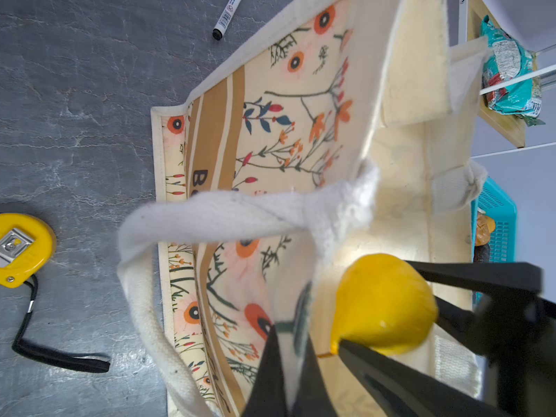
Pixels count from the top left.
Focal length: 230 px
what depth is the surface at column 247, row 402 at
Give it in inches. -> 2.4 inches
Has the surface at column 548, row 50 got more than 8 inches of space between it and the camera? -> yes
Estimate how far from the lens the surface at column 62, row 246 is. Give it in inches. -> 10.0 inches
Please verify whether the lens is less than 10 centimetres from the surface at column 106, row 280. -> no
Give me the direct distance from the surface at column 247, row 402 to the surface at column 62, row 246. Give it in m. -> 0.293 metres
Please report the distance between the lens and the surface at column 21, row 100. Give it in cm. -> 24.0 centimetres
